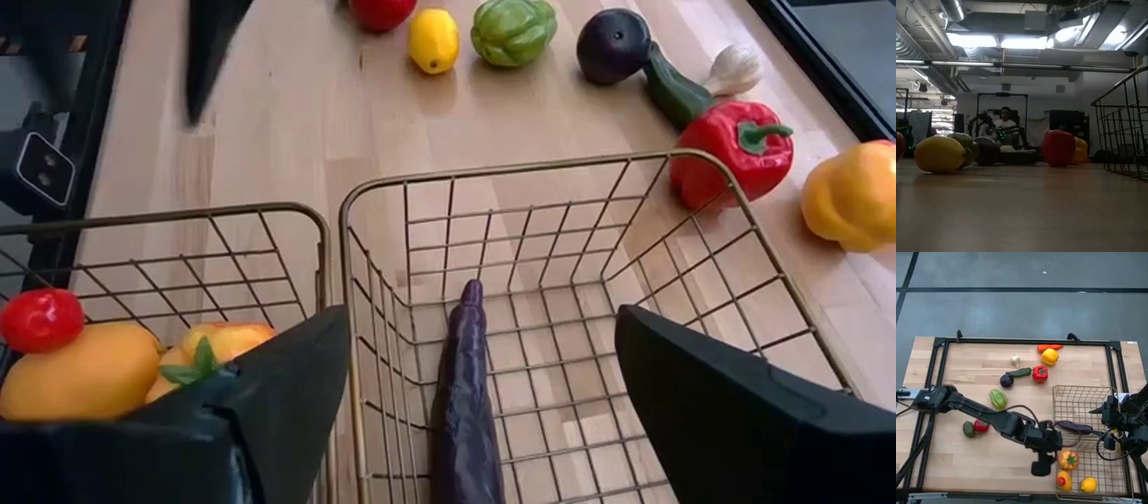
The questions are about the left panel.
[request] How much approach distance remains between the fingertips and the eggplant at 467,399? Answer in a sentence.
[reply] Only counting the approach direction, the eggplant at 467,399 is forward of the fingertip plane by 126 millimeters.
